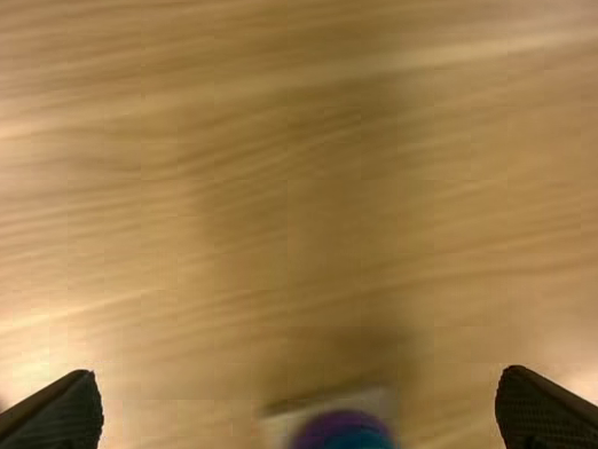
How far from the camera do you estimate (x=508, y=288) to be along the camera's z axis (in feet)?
1.116

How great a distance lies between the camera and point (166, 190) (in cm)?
27.4

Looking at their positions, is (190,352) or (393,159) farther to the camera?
(393,159)

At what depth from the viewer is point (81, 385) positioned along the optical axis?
0.081 metres

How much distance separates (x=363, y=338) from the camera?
12.08 inches

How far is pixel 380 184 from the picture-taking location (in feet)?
1.028

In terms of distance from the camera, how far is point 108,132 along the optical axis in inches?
10.44

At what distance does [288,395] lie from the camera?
291 millimetres

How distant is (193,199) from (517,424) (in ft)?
0.750

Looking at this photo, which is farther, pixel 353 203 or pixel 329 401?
pixel 353 203

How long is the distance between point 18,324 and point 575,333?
1.300ft

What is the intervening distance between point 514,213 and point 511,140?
0.184 feet

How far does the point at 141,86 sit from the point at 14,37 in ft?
0.240

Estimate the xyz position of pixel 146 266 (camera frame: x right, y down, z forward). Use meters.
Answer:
(-0.093, 0.025, 0.269)

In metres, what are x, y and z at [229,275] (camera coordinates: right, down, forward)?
(-0.044, 0.032, 0.283)

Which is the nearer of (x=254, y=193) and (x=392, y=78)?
(x=254, y=193)

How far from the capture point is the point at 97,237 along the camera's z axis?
10.32 inches
